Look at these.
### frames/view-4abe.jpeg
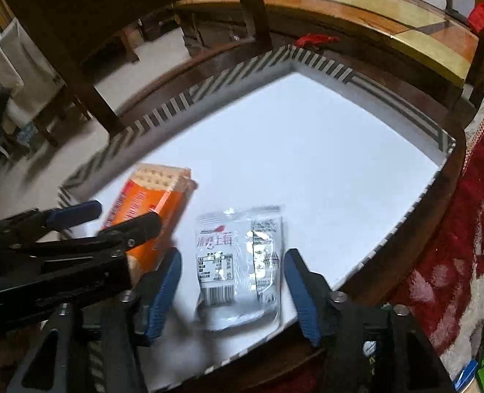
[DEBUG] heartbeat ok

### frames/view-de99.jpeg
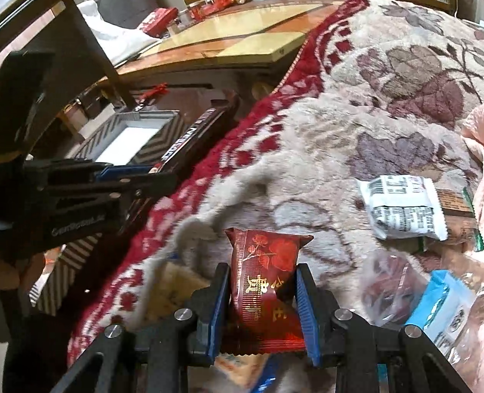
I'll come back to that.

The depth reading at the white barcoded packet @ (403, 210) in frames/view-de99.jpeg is 15 cm.
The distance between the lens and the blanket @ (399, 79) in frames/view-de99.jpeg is 25 cm.
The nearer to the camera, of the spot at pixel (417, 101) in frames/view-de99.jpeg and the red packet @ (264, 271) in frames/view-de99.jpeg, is the red packet @ (264, 271) in frames/view-de99.jpeg.
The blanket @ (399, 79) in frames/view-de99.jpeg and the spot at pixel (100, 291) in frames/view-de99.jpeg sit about 49 cm from each other.
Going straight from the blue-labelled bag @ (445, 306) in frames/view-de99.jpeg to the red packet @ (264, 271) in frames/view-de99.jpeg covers 10 cm.
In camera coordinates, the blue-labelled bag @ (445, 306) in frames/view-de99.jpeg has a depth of 8 cm.
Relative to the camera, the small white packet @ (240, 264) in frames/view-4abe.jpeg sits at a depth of 13 cm.
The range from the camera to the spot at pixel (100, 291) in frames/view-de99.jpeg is 24 cm.
